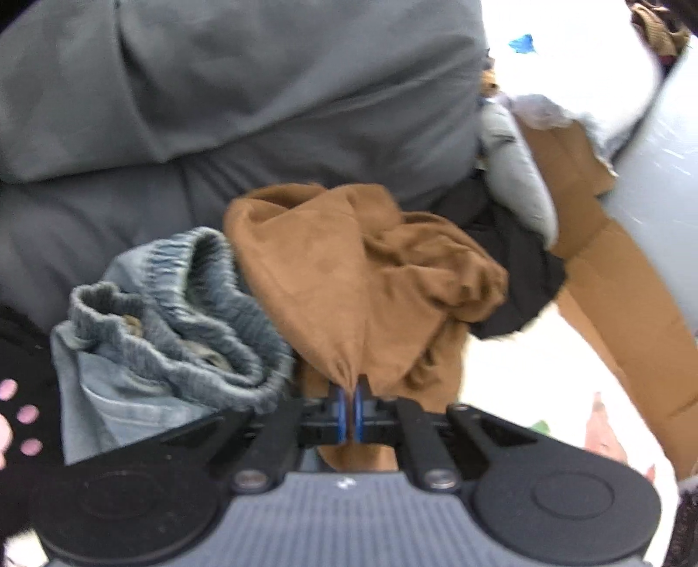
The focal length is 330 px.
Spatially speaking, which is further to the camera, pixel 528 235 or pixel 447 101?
pixel 528 235

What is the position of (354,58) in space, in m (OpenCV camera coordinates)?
(0.004, -0.208, 0.215)

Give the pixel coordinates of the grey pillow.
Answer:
(218, 87)

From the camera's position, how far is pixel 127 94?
0.416 ft

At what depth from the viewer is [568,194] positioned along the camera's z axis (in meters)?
0.533

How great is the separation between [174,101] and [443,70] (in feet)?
0.946

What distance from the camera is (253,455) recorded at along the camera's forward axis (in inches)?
2.64

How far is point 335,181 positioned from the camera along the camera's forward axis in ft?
1.032

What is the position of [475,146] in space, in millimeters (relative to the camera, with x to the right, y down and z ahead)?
(178, -224, 392)

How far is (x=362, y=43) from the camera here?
0.210 meters

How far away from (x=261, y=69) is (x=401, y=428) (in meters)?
0.236

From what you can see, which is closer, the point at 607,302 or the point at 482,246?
the point at 482,246

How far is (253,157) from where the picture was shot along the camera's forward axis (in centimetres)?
23.6

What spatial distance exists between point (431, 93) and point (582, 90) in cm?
35.8

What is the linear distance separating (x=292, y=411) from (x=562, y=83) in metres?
0.659

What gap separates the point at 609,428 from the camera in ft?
1.341

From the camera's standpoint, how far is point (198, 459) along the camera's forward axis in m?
0.062

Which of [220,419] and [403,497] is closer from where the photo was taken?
[403,497]
